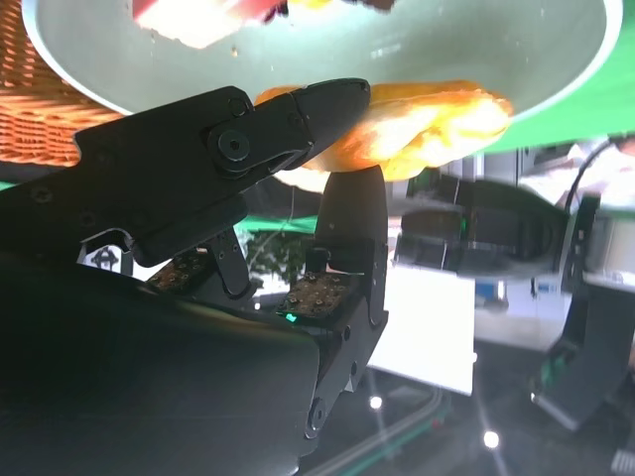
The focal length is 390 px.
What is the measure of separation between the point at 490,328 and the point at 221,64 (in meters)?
5.013

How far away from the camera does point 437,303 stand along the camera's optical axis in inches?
91.72

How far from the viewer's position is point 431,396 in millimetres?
4380

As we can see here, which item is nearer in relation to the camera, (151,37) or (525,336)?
(151,37)

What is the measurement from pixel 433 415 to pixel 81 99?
4476 millimetres

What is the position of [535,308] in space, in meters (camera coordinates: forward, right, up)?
(4.173, 2.321, -0.785)

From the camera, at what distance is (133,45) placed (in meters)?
0.173

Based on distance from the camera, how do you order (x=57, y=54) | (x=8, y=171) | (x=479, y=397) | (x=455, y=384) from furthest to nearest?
(x=479, y=397), (x=455, y=384), (x=8, y=171), (x=57, y=54)

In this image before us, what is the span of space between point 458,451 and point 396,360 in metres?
1.638

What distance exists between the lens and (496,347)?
4.544m

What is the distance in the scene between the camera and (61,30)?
0.129 metres

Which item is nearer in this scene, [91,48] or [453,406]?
[91,48]

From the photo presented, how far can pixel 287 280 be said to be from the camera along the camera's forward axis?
4.575 m

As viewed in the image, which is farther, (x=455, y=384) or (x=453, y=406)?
(x=453, y=406)

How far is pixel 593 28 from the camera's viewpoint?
0.398 ft

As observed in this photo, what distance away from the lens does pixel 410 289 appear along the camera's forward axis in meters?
2.468

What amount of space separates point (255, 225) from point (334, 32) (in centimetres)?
92.4

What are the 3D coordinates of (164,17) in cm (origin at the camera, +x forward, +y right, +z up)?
(16.2, -6.7, 9.3)

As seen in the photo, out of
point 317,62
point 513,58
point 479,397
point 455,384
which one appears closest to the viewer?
point 513,58

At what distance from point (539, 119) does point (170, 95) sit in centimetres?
44.4

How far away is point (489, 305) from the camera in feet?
8.316

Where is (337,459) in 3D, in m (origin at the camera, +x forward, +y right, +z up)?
(3.477, 0.139, -2.027)

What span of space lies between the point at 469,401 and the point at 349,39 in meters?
4.619
